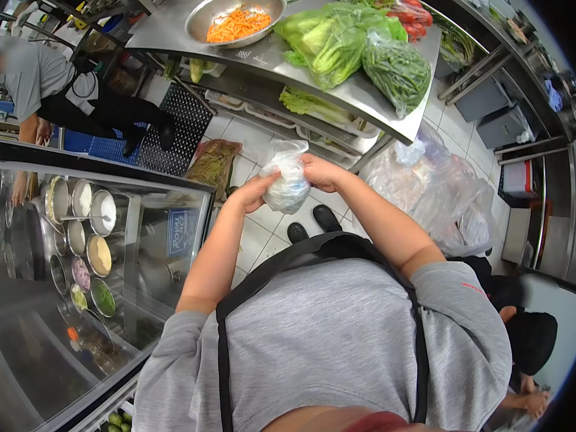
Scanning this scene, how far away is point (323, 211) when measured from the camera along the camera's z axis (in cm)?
124.8

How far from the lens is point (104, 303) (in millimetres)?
474

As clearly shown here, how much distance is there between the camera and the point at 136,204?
481mm

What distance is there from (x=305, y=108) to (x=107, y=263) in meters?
0.768

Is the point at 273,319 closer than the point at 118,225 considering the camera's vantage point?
Yes

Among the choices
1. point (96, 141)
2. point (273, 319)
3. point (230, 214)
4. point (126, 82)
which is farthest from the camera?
point (96, 141)

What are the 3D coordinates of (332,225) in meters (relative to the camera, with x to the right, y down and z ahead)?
(0.254, 0.055, 1.234)

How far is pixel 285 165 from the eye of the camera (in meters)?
0.383

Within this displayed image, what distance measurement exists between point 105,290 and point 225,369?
2.108 ft

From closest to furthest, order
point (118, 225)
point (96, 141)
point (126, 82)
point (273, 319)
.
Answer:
point (273, 319), point (118, 225), point (126, 82), point (96, 141)

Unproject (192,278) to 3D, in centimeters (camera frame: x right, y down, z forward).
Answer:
(-15.5, 10.3, 33.0)

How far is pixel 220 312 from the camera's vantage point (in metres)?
0.211

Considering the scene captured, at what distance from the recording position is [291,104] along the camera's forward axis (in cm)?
63.4

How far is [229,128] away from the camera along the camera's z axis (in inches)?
52.12

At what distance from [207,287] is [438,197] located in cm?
124.1

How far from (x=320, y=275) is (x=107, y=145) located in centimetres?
209.8

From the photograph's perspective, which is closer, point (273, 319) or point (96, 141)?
point (273, 319)

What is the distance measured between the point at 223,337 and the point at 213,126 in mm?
1408

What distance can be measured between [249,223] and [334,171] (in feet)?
3.329

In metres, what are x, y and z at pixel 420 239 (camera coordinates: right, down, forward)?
(0.201, 0.034, 0.291)

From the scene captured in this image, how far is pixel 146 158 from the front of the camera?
1361mm

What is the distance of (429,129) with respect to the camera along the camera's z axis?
0.897 m

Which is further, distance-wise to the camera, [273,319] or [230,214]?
[230,214]
